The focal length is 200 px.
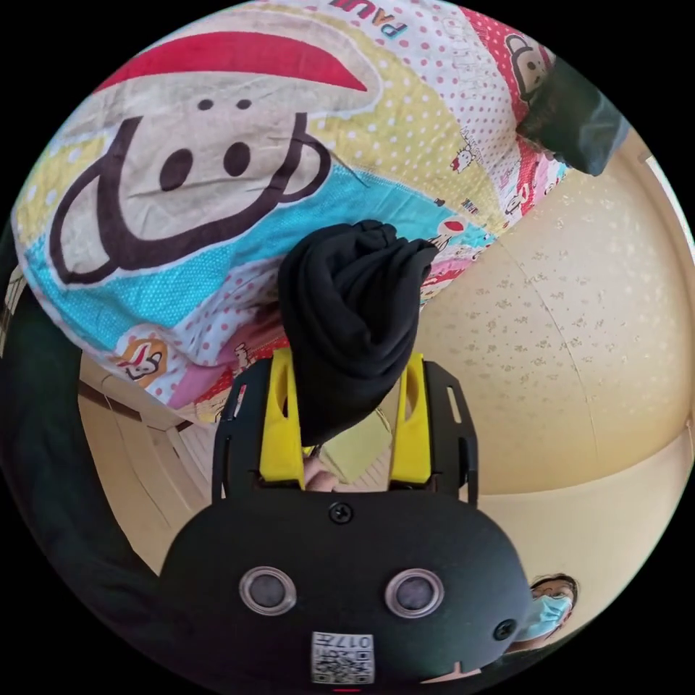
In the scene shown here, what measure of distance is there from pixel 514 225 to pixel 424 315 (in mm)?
915

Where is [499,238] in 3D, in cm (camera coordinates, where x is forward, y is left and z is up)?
(90.7, -89.2, 69.4)

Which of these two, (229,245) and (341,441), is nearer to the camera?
(229,245)

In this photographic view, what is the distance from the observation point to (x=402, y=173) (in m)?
0.17

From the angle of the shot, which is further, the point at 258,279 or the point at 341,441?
the point at 341,441

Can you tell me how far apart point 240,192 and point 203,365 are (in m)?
0.18

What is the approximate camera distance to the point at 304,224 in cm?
17.5

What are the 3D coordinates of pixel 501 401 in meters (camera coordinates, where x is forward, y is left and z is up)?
(1.318, -1.178, -0.365)

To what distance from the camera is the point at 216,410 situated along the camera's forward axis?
0.40 m

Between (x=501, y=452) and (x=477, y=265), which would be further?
(x=501, y=452)

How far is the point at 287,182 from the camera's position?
4.57 inches

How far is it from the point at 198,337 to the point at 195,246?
93mm

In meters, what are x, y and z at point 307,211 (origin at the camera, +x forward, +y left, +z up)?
(0.161, 0.041, 0.134)

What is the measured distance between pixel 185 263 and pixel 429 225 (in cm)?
41.6

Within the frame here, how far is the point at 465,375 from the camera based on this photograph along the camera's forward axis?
1.47 meters

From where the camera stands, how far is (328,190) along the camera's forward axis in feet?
0.49

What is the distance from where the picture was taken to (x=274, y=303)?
25.8cm

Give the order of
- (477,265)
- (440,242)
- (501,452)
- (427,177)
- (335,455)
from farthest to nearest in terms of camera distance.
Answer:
(335,455)
(501,452)
(477,265)
(440,242)
(427,177)

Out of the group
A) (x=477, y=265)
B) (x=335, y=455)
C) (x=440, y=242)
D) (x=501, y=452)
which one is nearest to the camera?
(x=440, y=242)

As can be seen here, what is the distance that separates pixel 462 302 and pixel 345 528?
1.50 m

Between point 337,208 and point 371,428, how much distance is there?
7.908ft

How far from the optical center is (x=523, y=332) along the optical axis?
1.03 metres

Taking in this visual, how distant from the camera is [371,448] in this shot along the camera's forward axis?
7.478ft
